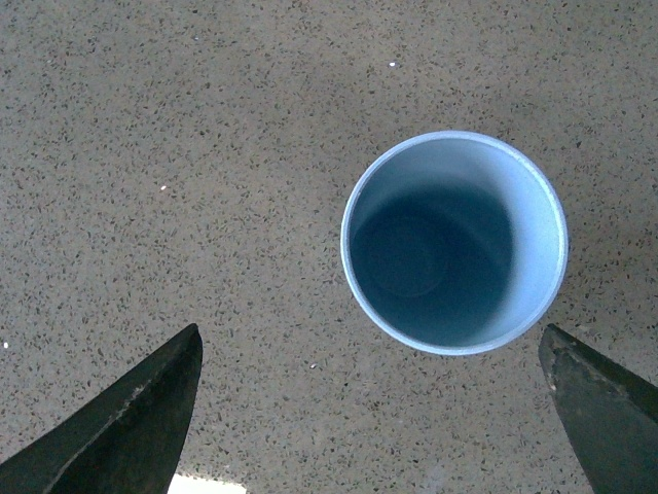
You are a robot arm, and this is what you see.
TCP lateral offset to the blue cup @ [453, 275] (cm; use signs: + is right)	6.3
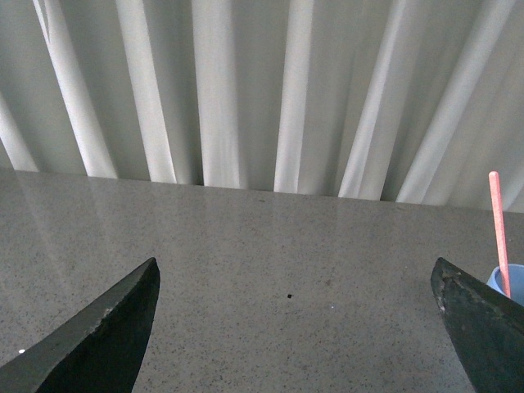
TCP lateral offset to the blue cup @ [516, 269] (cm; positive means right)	27.9
